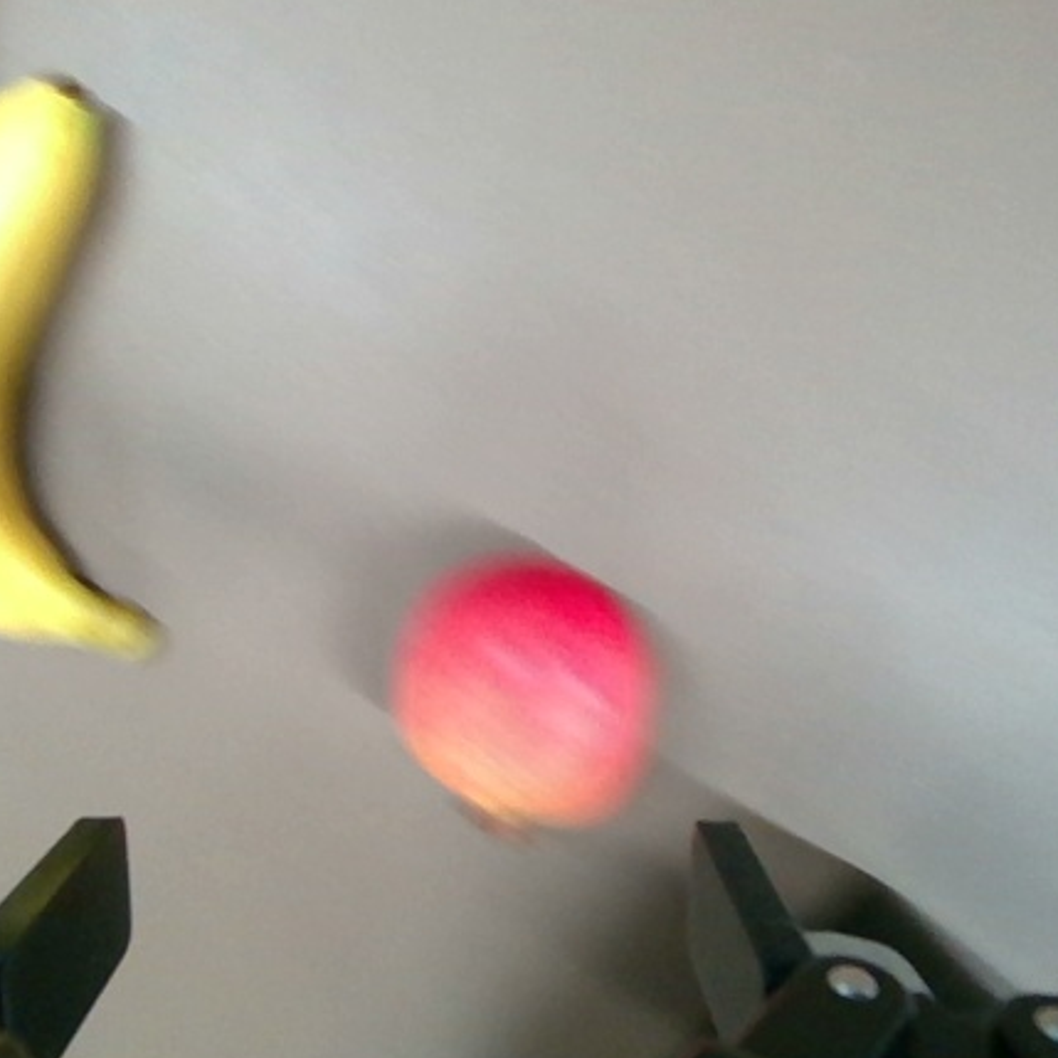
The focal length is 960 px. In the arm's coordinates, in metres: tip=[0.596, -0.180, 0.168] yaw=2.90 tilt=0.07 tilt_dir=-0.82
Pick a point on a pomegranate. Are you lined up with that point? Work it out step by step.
Pomegranate: pixel (524, 704)
Spot straight below the gripper: (455, 714)
Error right in the image ≈ 0.018 m
Error up in the image ≈ 0.005 m
Image right, in the arm's axes = (cos(yaw), sin(yaw)) = (cos(2.90), sin(2.90)) = (-0.971, 0.239)
Image up, in the arm's axes = (-sin(yaw), cos(yaw)) = (-0.239, -0.971)
Move = error right × image right + error up × image up = 0.018 × (-0.971, 0.239) + 0.005 × (-0.239, -0.971) = (-0.019, -0.001) m
Target = tip + move = (0.596, -0.180) + (-0.019, -0.001) = (0.577, -0.181) m
Length of the move = √((-0.019)² + (-0.001)²) = 0.019 m
Lined up (within 0.02 m)? 0.019 < 0.02, so yes
